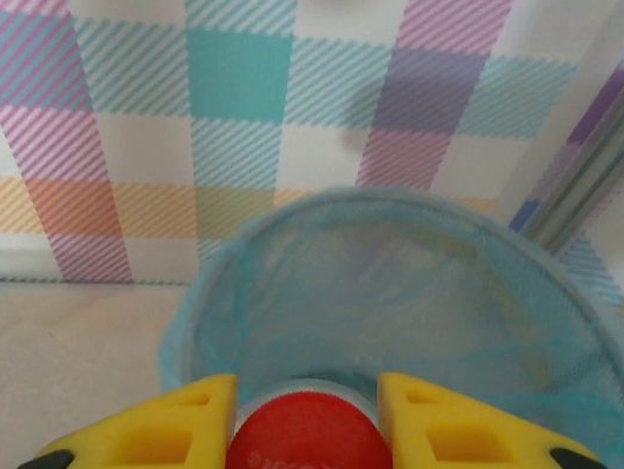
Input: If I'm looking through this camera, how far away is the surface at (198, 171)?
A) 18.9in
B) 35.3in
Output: A)
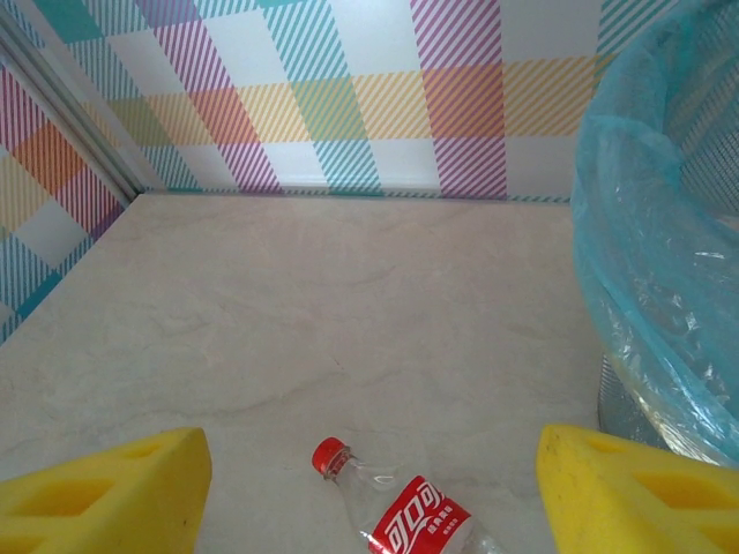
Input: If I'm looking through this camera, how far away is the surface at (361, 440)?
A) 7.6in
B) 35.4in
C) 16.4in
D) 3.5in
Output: C)
